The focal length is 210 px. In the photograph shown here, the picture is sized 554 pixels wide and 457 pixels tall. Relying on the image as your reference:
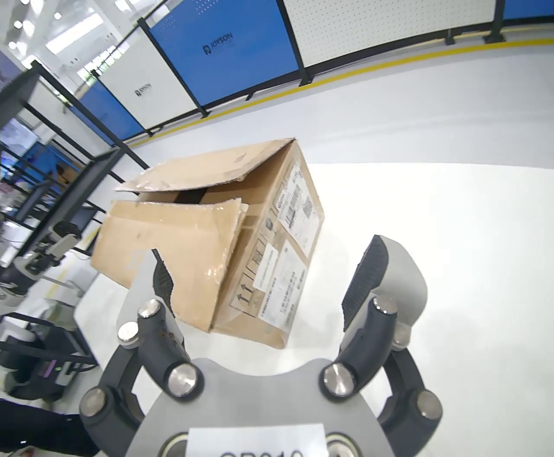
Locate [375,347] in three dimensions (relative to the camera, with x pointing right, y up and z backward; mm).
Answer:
(32, -38, -62)

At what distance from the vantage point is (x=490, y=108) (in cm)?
99.2

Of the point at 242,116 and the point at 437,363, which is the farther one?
the point at 242,116

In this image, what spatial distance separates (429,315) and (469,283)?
2.42 inches

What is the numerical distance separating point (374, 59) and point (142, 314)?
8.027 feet

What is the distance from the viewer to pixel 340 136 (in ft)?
4.654

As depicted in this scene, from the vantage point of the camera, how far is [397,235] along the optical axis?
0.298 m

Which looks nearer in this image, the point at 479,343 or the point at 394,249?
the point at 394,249

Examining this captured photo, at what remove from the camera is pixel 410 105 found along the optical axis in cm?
127.4

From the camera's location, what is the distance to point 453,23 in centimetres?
130.6

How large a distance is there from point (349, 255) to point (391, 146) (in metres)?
1.139

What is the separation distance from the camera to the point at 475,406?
0.173 m

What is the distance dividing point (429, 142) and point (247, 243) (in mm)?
1300

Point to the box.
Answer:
[216,242]

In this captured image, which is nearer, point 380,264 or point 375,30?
point 380,264

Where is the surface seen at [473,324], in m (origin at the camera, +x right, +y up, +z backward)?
(0.219, -0.110, -0.207)

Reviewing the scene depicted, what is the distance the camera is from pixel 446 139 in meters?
1.025

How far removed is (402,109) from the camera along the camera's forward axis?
1288mm
